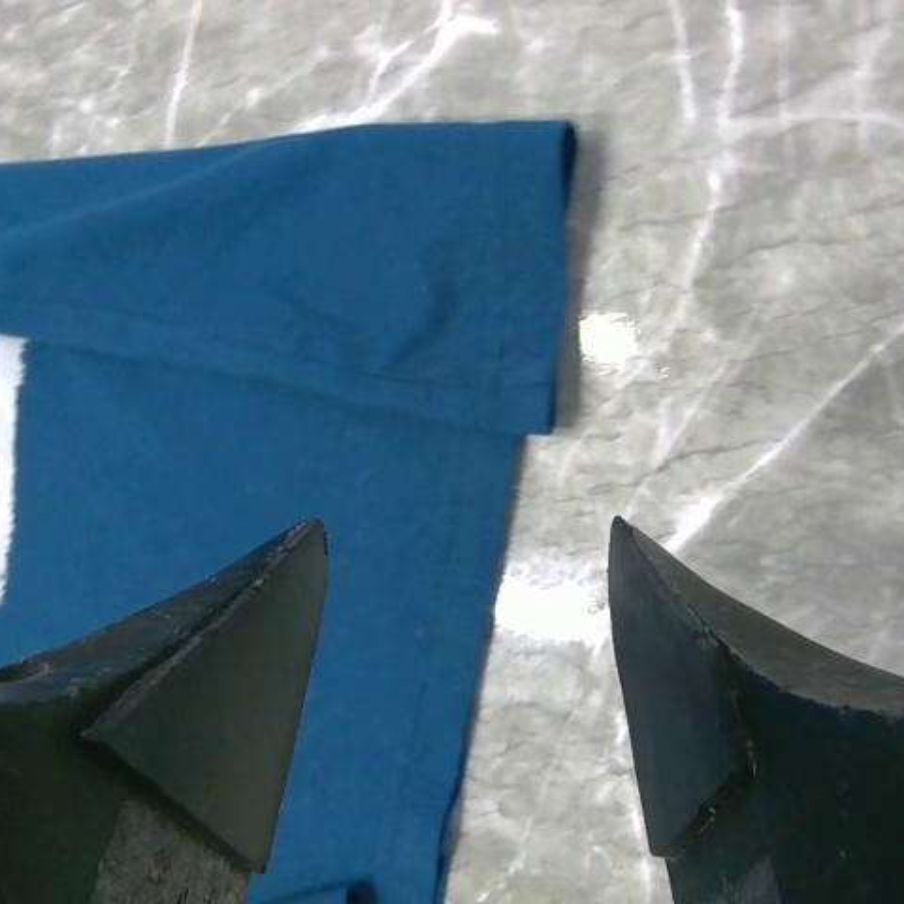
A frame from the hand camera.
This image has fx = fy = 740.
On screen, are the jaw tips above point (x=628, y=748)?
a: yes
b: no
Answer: a
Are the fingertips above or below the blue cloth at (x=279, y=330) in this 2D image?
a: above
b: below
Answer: b
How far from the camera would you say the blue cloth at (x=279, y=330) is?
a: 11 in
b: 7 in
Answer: a
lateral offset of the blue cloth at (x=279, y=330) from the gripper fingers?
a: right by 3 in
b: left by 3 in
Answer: b
